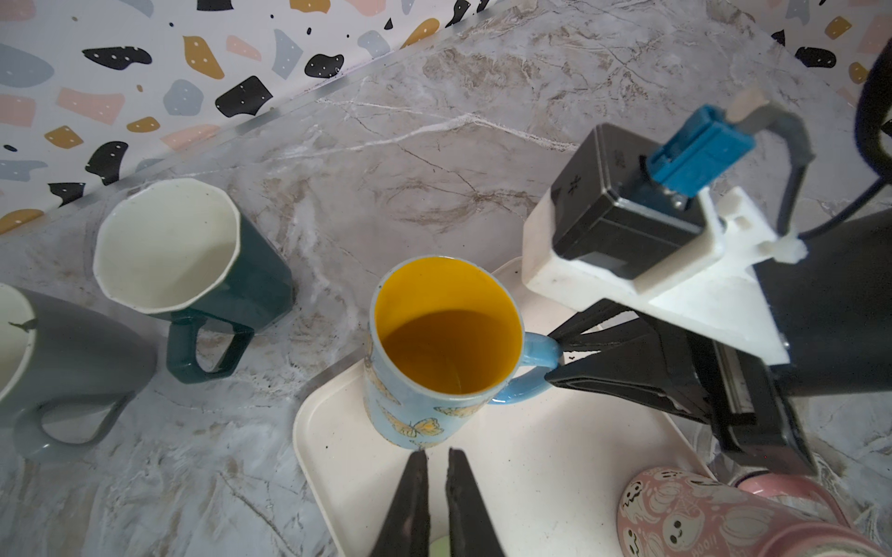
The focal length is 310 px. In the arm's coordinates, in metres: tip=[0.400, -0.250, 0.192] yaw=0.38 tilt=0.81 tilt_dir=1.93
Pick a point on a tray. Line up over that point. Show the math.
Tray: pixel (574, 442)
Where the gripper would land: (434, 446)
Gap right in the picture ≈ 0.120 m
Gap up in the picture ≈ -0.006 m
Picture right, in the arm's axes = (cos(yaw), sin(yaw)) = (cos(0.38), sin(0.38)) = (0.929, 0.371)
Picture up, in the arm's axes = (-sin(yaw), cos(yaw)) = (-0.371, 0.929)
Move = gap right × picture right + gap up × picture up = 0.120 × (0.929, 0.371) + (-0.006) × (-0.371, 0.929) = (0.114, 0.039) m
Target = tip + move = (0.400, -0.250) + (0.114, 0.039) = (0.514, -0.211) m
Length of the move = √(0.114² + 0.039²) = 0.120 m
Already lined up (within 0.02 m)? 0.120 ≥ 0.02, so no
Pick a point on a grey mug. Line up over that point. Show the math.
Grey mug: pixel (75, 360)
Where the gripper would land: (434, 446)
Gap right in the picture ≈ -0.233 m
Gap up in the picture ≈ 0.049 m
Picture right, in the arm's axes = (cos(yaw), sin(yaw)) = (cos(0.38), sin(0.38)) = (0.929, 0.371)
Picture up, in the arm's axes = (-sin(yaw), cos(yaw)) = (-0.371, 0.929)
Move = gap right × picture right + gap up × picture up = -0.233 × (0.929, 0.371) + 0.049 × (-0.371, 0.929) = (-0.235, -0.041) m
Target = tip + move = (0.400, -0.250) + (-0.235, -0.041) = (0.165, -0.291) m
Length of the move = √((-0.235)² + (-0.041)²) = 0.239 m
Already lined up (within 0.02 m)? 0.239 ≥ 0.02, so no
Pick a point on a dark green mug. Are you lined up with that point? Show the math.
Dark green mug: pixel (187, 263)
Where the gripper would land: (434, 446)
Gap right in the picture ≈ -0.189 m
Gap up in the picture ≈ 0.119 m
Picture right, in the arm's axes = (cos(yaw), sin(yaw)) = (cos(0.38), sin(0.38)) = (0.929, 0.371)
Picture up, in the arm's axes = (-sin(yaw), cos(yaw)) = (-0.371, 0.929)
Move = gap right × picture right + gap up × picture up = -0.189 × (0.929, 0.371) + 0.119 × (-0.371, 0.929) = (-0.220, 0.040) m
Target = tip + move = (0.400, -0.250) + (-0.220, 0.040) = (0.180, -0.210) m
Length of the move = √((-0.220)² + 0.040²) = 0.224 m
Lined up (within 0.02 m)? 0.224 ≥ 0.02, so no
